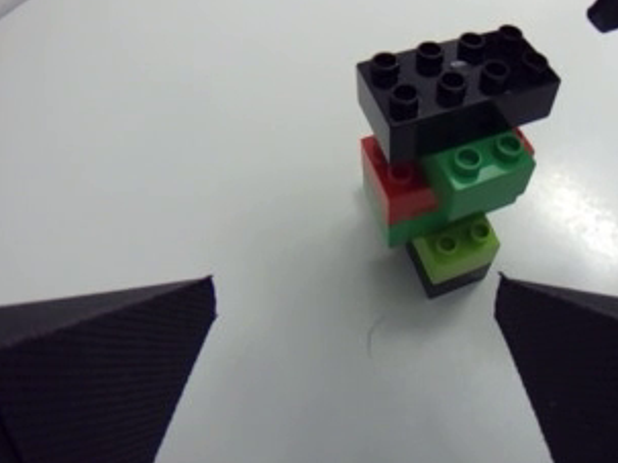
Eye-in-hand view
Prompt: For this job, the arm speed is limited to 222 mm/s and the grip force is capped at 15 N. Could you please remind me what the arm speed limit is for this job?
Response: The arm speed is limited to 222 mm/s.

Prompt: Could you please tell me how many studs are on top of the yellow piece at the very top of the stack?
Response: The top piece is black, with eight studs.

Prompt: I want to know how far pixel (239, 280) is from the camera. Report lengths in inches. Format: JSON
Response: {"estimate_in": 9.5}

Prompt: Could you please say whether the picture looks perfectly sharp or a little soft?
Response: The picture looks a little soft, with slightly blurred edges.

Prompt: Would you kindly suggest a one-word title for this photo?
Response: Bricks

